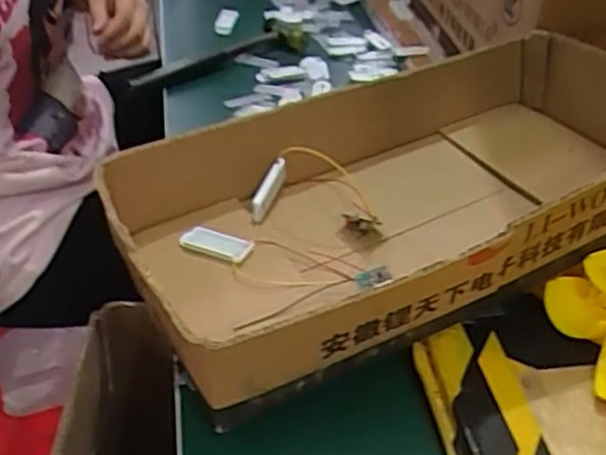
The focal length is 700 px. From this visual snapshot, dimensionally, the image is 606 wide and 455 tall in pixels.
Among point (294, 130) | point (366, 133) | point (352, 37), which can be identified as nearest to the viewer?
point (294, 130)

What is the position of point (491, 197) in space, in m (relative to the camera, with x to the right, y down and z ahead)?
(0.155, -0.025, 0.575)

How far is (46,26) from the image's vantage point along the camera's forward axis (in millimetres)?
797

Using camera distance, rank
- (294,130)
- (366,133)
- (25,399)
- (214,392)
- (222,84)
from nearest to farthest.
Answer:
1. (214,392)
2. (294,130)
3. (366,133)
4. (222,84)
5. (25,399)

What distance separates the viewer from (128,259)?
44.2cm

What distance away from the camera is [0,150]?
2.492ft

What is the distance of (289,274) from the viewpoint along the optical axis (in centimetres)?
50.9

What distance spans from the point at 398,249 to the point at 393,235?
16 mm

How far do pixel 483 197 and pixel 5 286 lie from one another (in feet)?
1.720

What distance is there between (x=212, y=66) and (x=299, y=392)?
0.471m

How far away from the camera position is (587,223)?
0.471 m

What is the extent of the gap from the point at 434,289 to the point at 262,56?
48.3 cm

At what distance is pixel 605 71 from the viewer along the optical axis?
23.52 inches

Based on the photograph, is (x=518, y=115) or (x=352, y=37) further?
(x=352, y=37)

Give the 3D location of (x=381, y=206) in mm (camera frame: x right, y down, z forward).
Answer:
(62, -17, 557)

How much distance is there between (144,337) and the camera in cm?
75.1

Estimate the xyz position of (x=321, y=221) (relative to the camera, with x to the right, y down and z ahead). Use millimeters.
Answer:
(15, -5, 561)

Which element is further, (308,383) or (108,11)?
(108,11)

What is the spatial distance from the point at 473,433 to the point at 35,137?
0.601 metres

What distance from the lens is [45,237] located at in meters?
0.832

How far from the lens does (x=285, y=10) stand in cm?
92.3

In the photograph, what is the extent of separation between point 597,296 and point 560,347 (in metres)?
0.062

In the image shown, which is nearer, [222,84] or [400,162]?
[400,162]
